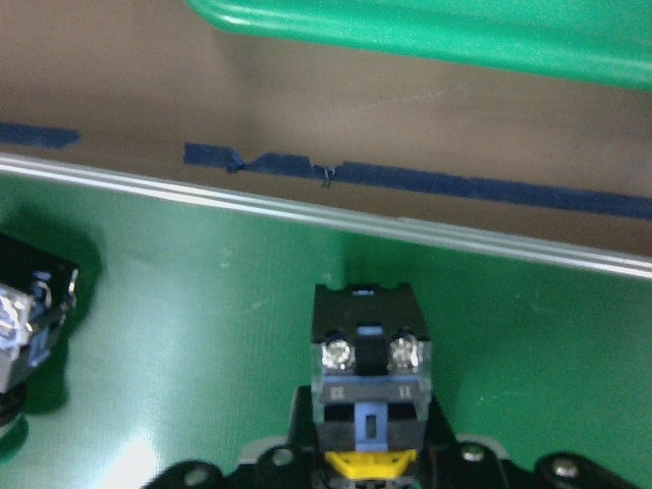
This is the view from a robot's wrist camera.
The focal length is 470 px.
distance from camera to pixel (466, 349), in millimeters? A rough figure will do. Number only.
167
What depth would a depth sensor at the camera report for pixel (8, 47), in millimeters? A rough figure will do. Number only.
217
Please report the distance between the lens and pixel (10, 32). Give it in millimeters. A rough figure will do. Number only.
215
